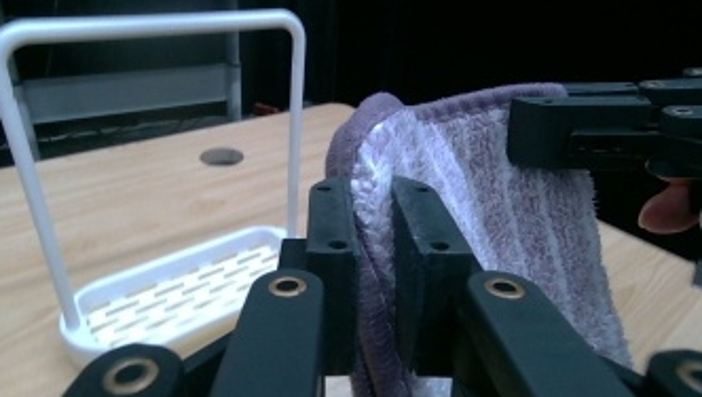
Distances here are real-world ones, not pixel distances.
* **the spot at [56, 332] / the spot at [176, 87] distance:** 64 in
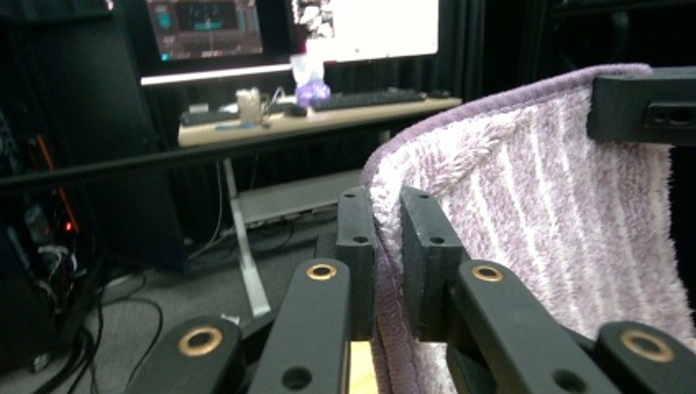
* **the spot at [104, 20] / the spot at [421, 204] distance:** 59 in
